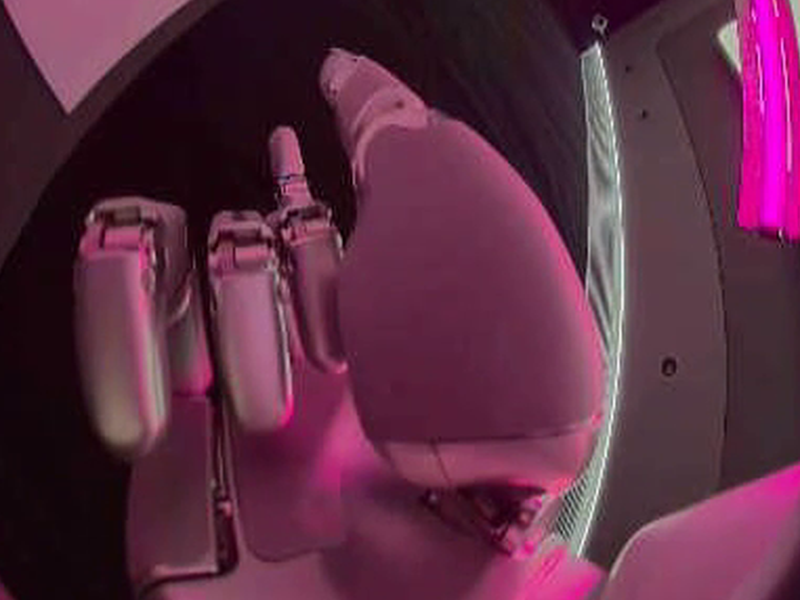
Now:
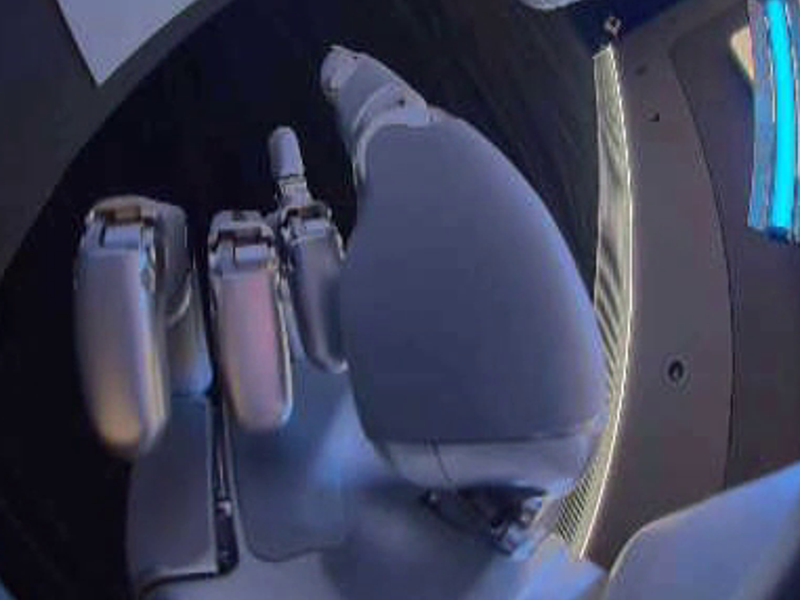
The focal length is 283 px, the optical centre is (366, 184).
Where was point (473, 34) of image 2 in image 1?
[458, 38]
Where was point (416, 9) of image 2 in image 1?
[400, 15]
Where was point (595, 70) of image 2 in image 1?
[582, 69]
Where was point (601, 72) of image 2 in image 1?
[588, 71]
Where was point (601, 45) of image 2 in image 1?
[588, 44]
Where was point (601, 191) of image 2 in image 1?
[590, 192]
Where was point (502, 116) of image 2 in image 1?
[488, 119]
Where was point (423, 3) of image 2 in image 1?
[406, 9]
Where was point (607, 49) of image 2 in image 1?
[595, 48]
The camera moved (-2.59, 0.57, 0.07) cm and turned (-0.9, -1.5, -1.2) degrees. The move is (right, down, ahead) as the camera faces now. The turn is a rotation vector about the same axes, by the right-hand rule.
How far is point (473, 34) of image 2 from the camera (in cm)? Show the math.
Same point in image 1: (458, 38)
Lens distortion: too large to triangulate
Estimated depth ≈ 111.1 cm
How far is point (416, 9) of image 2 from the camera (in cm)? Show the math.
Same point in image 1: (400, 15)
Lens distortion: too large to triangulate
Estimated depth ≈ 96.8 cm
